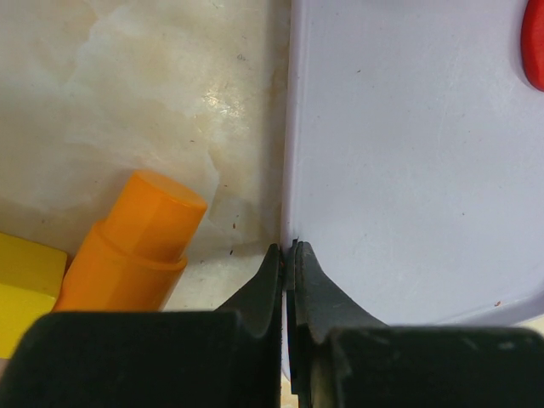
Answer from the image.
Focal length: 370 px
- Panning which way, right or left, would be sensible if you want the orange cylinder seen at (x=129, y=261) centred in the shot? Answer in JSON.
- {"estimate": "left"}
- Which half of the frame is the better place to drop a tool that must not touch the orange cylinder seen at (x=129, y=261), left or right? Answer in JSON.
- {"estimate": "right"}
